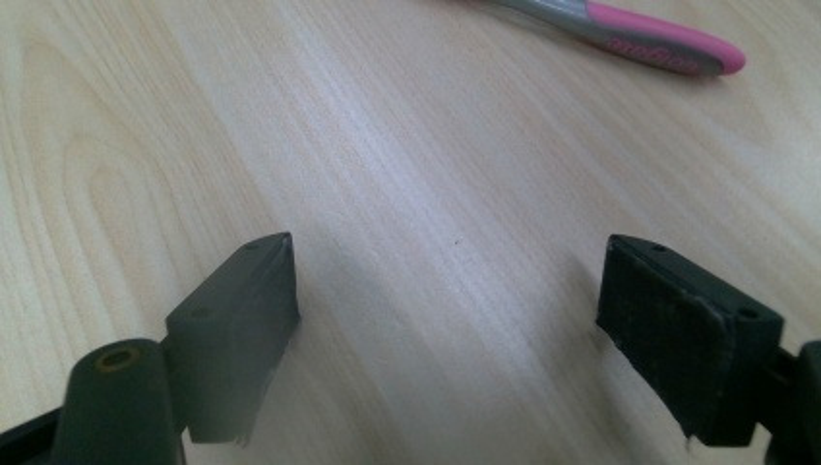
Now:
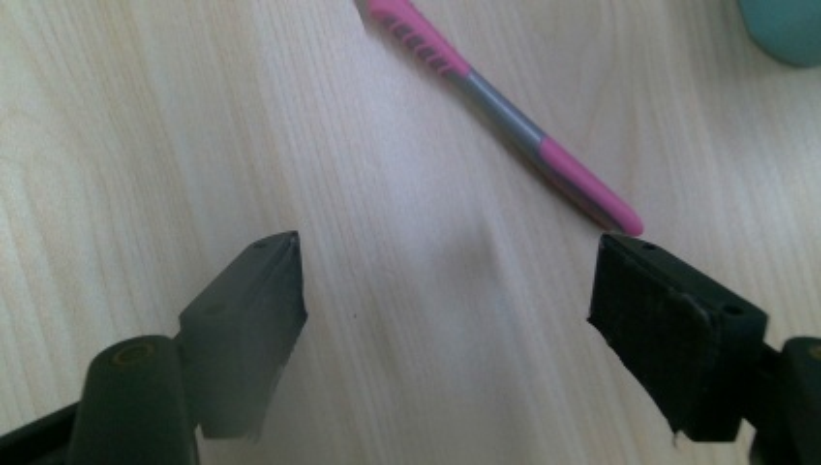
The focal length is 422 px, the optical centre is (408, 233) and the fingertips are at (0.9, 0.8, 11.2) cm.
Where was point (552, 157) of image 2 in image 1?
[604, 18]
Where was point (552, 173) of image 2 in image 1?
[611, 36]
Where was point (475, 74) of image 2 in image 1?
out of view
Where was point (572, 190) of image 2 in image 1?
[641, 46]
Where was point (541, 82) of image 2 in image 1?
out of view
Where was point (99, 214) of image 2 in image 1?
[162, 205]
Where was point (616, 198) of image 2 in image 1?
[700, 34]
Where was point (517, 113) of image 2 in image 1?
out of view
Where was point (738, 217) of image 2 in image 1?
out of view
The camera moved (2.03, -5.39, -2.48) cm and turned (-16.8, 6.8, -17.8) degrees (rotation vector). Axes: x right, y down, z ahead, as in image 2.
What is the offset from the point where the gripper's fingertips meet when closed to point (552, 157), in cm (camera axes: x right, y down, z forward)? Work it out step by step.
Match in image 1: (604, 18)
Lens distortion: small
Corrected for the turn = (604, 18) rotated by (16.8, -6.8, 17.8) degrees = (660, -68)
Disparity in y = -68 - 157 = -225 px
Pixels from centre = -68 - 233 = -301 px
Depth = (focal length * move down - pixels from centre * move ahead) / disparity = (422 * (-5.39) - (-301) * (-2.48)) / (-225) = (-2274.58 - 746.48) / (-225) = -3021.06 / (-225) = 13.4 cm
Right of the camera = (x - centre x) * depth / focal length = (552 - 408) * 13.4 / 422 = 4.6 cm
Down from the camera = (y - centre y) * depth / focal length = (157 - 233) * 13.4 / 422 = -2.4 cm
From the fingertips = (right, down, depth) - fingertips = (4.6, -2.4, 13.4) - (0.9, 0.8, 11.2) = (3.7, -3.2, 2.2) cm
Between the fingers? no
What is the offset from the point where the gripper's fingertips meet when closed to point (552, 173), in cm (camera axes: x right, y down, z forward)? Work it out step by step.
Match in image 1: (611, 36)
Lens distortion: small
Corrected for the turn = (611, 36) rotated by (16.8, -6.8, 17.8) degrees = (657, -43)
Disparity in y = -43 - 173 = -216 px
Pixels from centre = -43 - 233 = -276 px
Depth = (focal length * move down - pixels from centre * move ahead) / disparity = (422 * (-5.39) - (-276) * (-2.48)) / (-216) = (-2274.58 - 684.48) / (-216) = -2959.06 / (-216) = 13.7 cm
Right of the camera = (x - centre x) * depth / focal length = (552 - 408) * 13.7 / 422 = 4.7 cm
Down from the camera = (y - centre y) * depth / focal length = (173 - 233) * 13.7 / 422 = -1.9 cm
From the fingertips = (right, down, depth) - fingertips = (4.7, -1.9, 13.7) - (0.9, 0.8, 11.2) = (3.8, -2.7, 2.5) cm
Between the fingers? no
